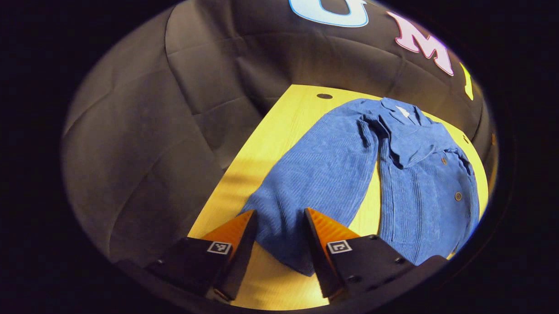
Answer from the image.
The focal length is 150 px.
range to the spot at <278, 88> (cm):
56.3
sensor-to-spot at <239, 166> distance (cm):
20.9
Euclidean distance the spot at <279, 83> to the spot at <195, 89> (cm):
34.4
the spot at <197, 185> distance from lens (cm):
59.2
